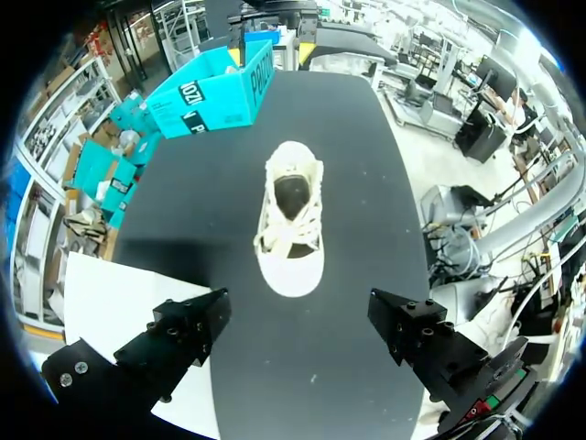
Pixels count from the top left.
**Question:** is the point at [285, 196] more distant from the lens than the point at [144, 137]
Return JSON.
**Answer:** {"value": false}

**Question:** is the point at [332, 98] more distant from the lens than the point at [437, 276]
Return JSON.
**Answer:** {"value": false}

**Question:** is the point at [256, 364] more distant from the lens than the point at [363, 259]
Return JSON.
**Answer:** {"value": false}

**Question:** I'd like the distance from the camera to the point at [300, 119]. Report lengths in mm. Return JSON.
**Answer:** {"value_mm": 445}

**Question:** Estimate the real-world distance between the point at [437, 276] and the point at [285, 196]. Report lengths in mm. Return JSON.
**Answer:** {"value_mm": 1048}

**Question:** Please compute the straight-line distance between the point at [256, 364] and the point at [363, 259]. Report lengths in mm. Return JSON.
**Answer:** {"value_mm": 241}

